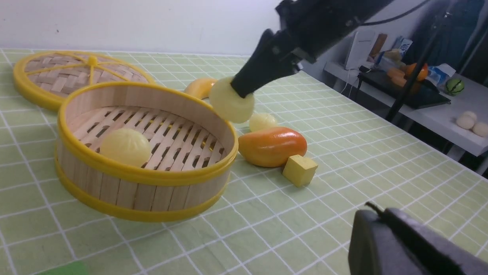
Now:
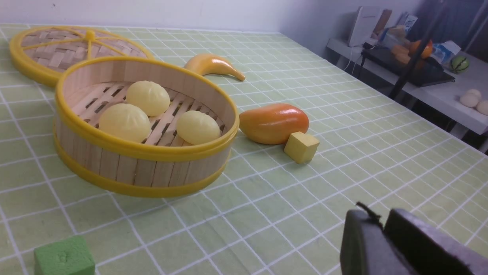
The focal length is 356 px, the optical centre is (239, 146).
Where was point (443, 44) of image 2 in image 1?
[438, 67]
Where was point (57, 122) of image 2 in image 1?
[58, 147]
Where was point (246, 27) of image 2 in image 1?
[245, 51]
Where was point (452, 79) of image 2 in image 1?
[448, 101]
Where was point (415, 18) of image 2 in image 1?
[410, 41]
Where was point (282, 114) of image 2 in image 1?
[281, 137]
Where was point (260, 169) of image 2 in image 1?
[259, 192]
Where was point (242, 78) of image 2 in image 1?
hidden
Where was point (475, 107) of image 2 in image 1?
[471, 129]
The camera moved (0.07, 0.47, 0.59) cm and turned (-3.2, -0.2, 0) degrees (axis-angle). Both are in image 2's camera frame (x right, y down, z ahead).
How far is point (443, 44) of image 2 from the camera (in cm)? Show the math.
In image 1: (438, 67)
Lens distortion: small
With the camera's turn undone = (438, 67) rotated by (3.2, 0.2, 0) degrees = (442, 46)
Disparity in y = 46 - 44 = 2 px, too small to triangulate
Depth ≈ 169.1 cm
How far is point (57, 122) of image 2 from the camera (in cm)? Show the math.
In image 1: (58, 147)
Lens distortion: small
With the camera's turn undone = (58, 147) rotated by (3.2, 0.2, 0) degrees = (59, 127)
Disparity in y = 127 - 122 = 5 px, too small to triangulate
Depth ≈ 39.2 cm
